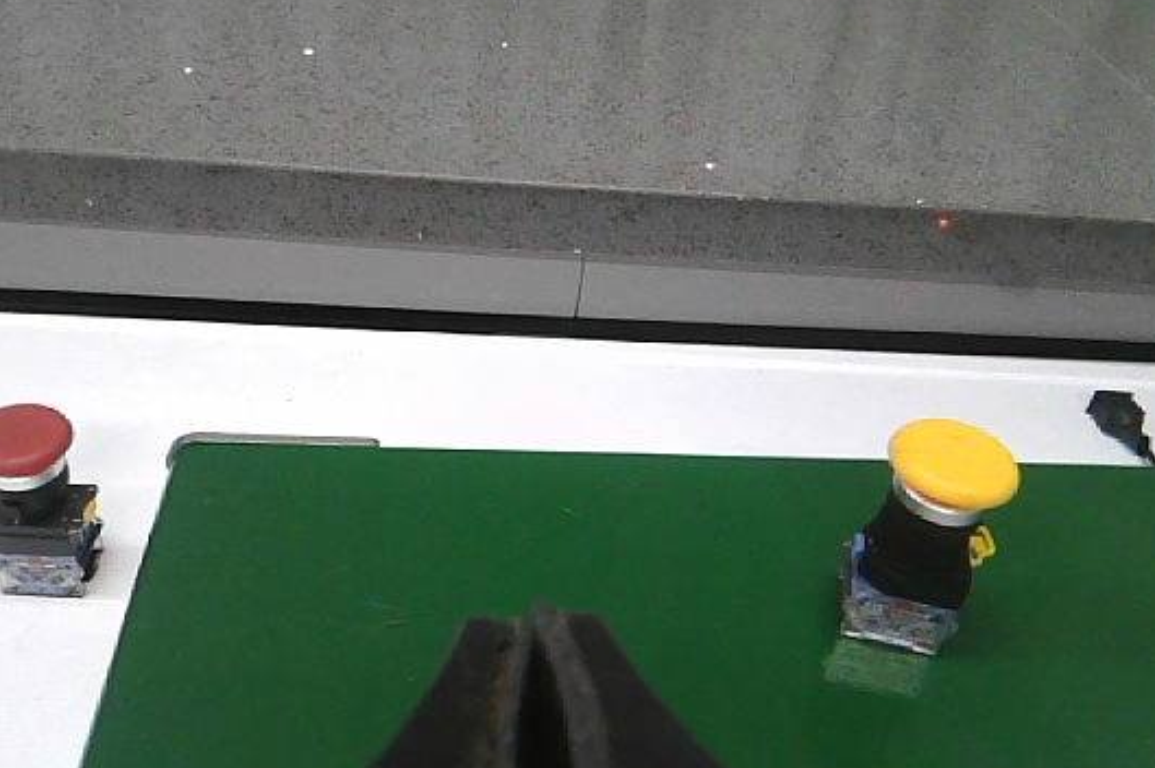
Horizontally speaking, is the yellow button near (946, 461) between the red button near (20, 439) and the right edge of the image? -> Yes
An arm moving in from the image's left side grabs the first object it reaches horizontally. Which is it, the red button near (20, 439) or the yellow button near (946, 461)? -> The red button
